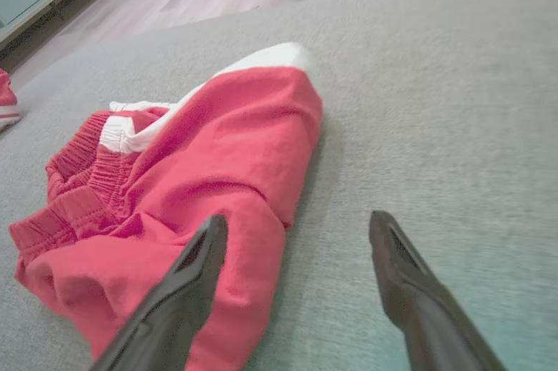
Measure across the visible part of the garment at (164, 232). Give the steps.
Physical size ≈ 17.4 cm
Edge pixels: (92, 352), (278, 45)
Size in the image = √((278 − 92)² + (352 − 45)²) = 359 px
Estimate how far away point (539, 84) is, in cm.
18.1
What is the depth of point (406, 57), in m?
0.228
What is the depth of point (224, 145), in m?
0.165
